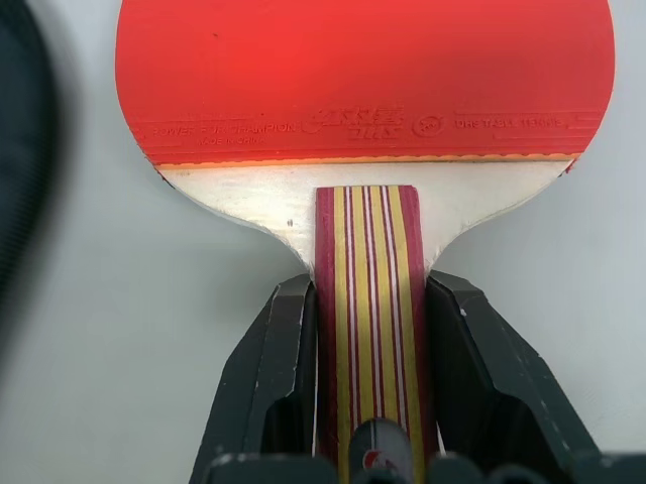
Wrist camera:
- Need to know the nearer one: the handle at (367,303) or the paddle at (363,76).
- The handle.
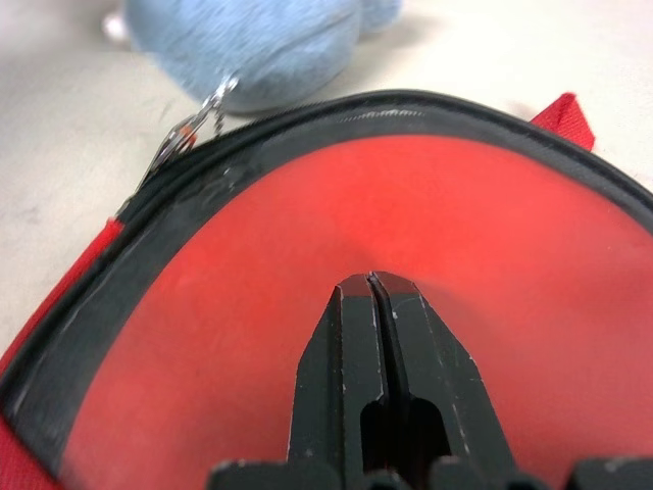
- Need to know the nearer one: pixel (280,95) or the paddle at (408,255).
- The paddle at (408,255).
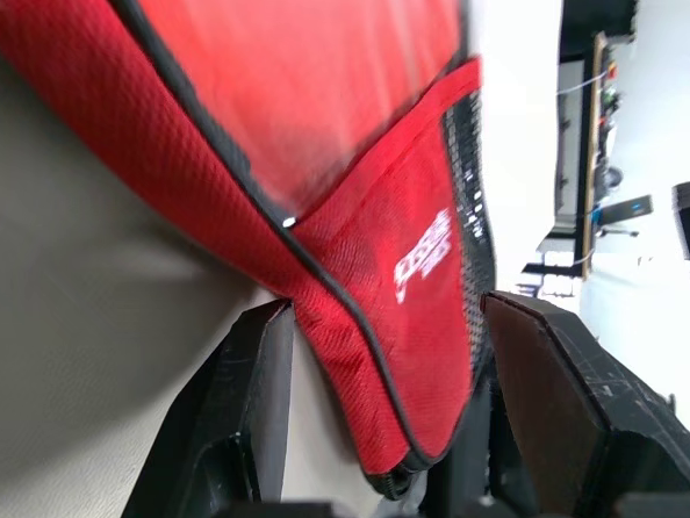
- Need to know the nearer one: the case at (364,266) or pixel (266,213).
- Pixel (266,213).
